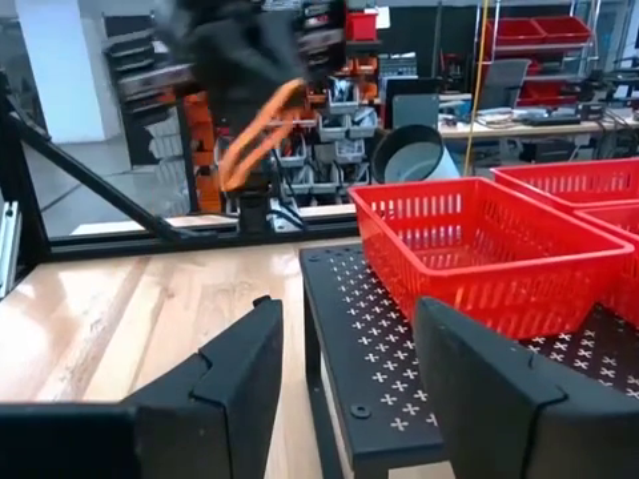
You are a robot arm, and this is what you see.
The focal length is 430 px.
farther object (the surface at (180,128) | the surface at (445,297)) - The surface at (180,128)
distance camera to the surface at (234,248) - 72.0 centimetres
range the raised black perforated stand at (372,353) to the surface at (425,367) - 14.4 centimetres
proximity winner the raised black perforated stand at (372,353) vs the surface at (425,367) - The surface at (425,367)
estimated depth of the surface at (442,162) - 58.5 centimetres
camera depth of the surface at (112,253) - 69.7 centimetres
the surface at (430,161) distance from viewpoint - 65.3 centimetres
